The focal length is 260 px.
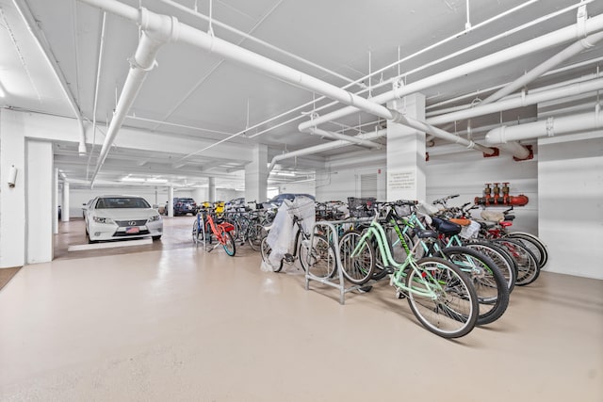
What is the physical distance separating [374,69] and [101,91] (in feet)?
13.1

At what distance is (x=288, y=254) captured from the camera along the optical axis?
3.54m

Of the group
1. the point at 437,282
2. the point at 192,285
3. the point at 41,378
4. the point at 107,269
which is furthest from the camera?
the point at 107,269

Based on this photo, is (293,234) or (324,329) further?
(293,234)

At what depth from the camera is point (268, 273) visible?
12.3ft

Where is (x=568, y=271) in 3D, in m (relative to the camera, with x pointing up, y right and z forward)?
(-1.03, 3.91, 3.75)

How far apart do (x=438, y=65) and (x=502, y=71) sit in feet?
3.05

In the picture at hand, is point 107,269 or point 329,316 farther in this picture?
point 107,269

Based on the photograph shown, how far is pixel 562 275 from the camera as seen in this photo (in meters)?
3.68

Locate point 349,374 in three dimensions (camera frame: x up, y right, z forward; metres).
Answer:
(-1.04, 0.29, 1.54)

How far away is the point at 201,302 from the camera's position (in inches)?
104

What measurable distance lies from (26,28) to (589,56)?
19.7 feet

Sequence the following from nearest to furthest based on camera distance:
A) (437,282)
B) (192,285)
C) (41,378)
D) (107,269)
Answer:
(41,378) → (437,282) → (192,285) → (107,269)

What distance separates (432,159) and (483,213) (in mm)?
2889

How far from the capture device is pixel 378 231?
2.68 m

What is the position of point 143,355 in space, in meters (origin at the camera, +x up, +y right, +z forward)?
(-1.04, -1.06, 1.73)

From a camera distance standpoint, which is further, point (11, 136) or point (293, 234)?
point (11, 136)

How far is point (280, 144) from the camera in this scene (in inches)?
302

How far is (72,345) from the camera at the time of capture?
1.84m

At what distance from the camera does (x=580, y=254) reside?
3656 millimetres

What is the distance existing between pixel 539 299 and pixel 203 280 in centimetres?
390

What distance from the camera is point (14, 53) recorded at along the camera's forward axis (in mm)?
2809

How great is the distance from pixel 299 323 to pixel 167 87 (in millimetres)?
3717
